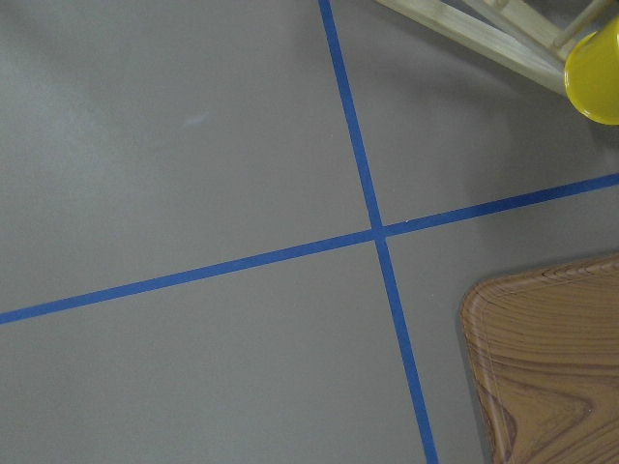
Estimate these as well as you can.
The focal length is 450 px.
What's the z-distance of the surface at 41,96 from the camera (cm)?
Answer: about 43.7 cm
Estimate the camera's range to the surface at 572,145. (Unit: cm)
Answer: about 39.4 cm
Distance of the surface at 559,24 from the lens (cm)?
Answer: about 40.2 cm
